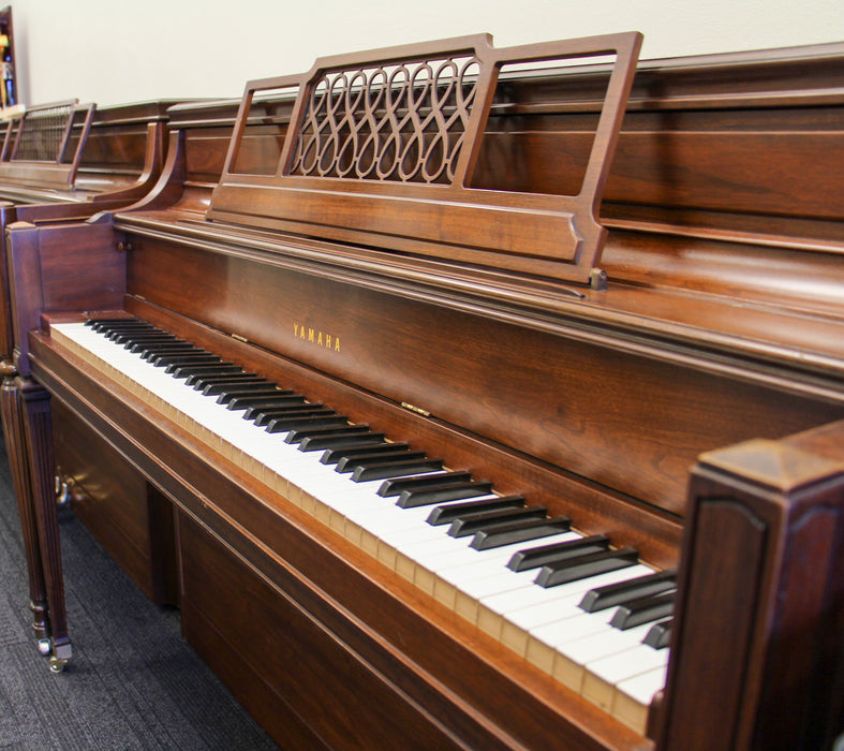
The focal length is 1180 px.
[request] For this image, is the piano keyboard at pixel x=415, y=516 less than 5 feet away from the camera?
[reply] Yes.
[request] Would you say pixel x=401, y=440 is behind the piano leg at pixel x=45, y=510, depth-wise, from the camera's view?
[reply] No.
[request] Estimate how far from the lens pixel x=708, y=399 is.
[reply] 3.7 feet.
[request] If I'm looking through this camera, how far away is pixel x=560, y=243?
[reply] 4.1 feet.
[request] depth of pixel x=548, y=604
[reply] 3.6 feet.
